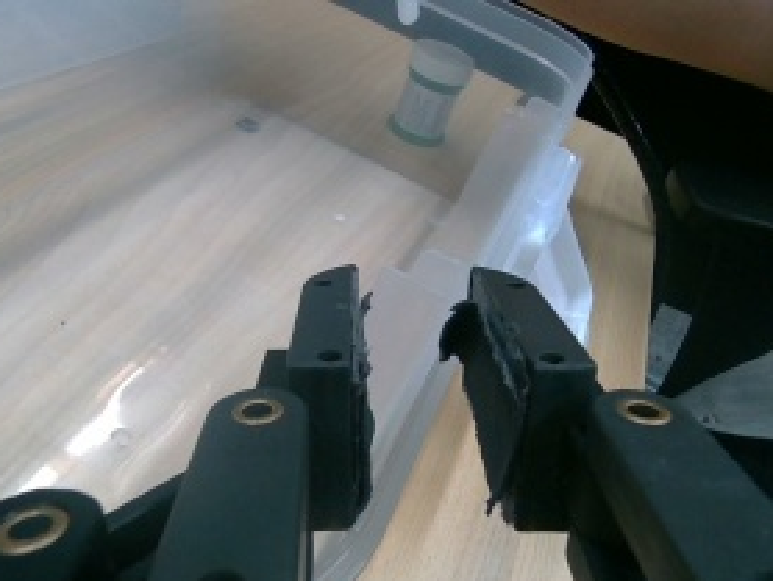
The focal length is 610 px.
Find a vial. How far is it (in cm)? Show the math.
Position in the image: (440, 65)
Opposite edges: (407, 83), (453, 103)
Span in the image = √((453 - 407)² + (103 - 83)²) = 50 px
Real span ≈ 3.1 cm
Depth = focal length · real span / span in the image = 610 · 3.1 / 50 = 37.8 cm
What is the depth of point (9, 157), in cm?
26.8
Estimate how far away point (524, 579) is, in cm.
19.8
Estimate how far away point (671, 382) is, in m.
0.425
